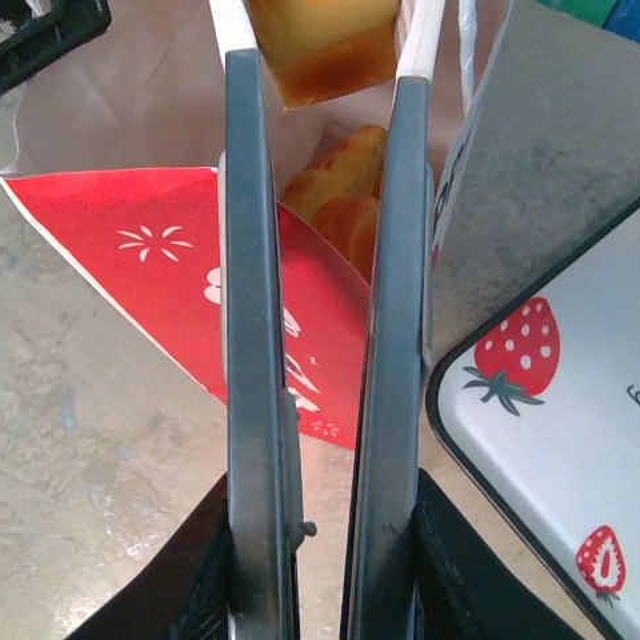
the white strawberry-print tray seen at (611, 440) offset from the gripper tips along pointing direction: 0.202 m
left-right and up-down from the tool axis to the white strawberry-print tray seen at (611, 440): Right 0.192 m, down 0.161 m
